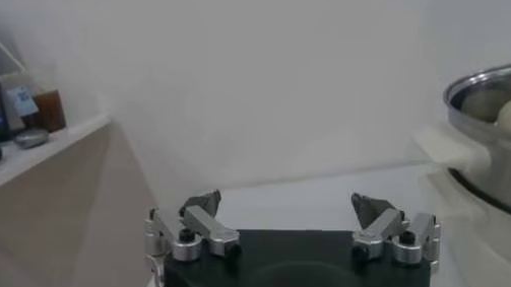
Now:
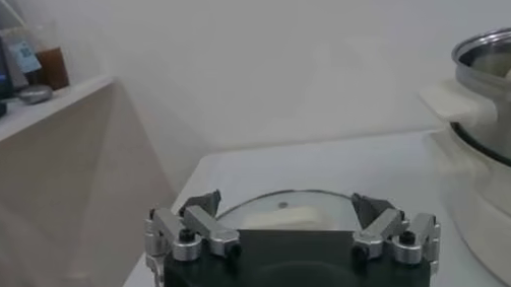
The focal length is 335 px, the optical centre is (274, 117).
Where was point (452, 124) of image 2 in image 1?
[448, 169]
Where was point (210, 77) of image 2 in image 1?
[207, 116]
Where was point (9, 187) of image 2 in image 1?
[1, 230]
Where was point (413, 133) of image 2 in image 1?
[411, 167]
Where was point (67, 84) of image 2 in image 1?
[64, 126]
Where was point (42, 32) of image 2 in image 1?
[40, 76]
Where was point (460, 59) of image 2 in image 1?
[452, 101]
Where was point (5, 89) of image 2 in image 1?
[1, 132]
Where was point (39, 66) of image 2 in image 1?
[36, 109]
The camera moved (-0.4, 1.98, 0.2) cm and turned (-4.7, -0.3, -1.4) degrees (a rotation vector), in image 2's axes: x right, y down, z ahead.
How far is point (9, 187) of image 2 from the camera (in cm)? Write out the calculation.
In image 1: (1, 230)
Lens distortion: small
With the camera's turn undone = (1, 230) rotated by (4.7, 0.3, 1.4) degrees = (8, 193)
Shift in y = 193 - 187 = 6 px, too small to triangulate
Depth by eye ≈ 89.9 cm
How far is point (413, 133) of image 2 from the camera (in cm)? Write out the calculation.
In image 1: (411, 167)
Lens distortion: small
With the camera's turn undone = (411, 167) rotated by (4.7, 0.3, 1.4) degrees = (411, 143)
Shift in y = 143 - 133 = 10 px
Pixels from centre = 143 - 117 = 26 px
Depth = (focal length * move down - pixels from centre * move ahead) / shift = (335 * 1.98 - 26 * 0.2) / 10 = (663.3 - 5.2) / 10 = 658.1 / 10 = 65.8 cm
